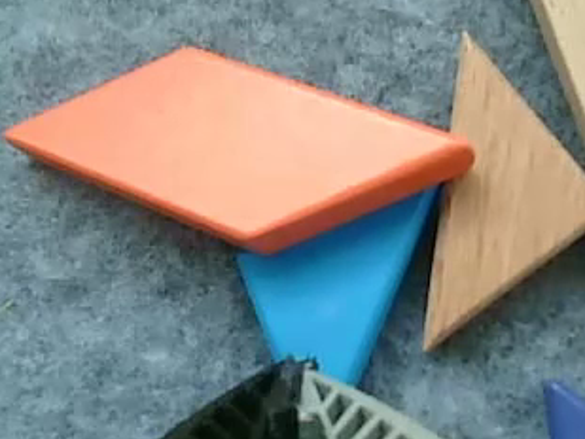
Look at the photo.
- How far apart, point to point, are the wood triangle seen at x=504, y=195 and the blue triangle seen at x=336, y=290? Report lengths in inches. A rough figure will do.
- 1 inch.
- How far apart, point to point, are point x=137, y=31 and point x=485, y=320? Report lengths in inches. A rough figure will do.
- 3 inches.
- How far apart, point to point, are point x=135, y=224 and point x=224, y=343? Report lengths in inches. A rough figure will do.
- 1 inch.
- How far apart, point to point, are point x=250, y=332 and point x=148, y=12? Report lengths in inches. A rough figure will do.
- 2 inches.
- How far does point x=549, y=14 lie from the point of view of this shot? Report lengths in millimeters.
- 125 millimeters.
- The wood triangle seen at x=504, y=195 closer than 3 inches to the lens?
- No.
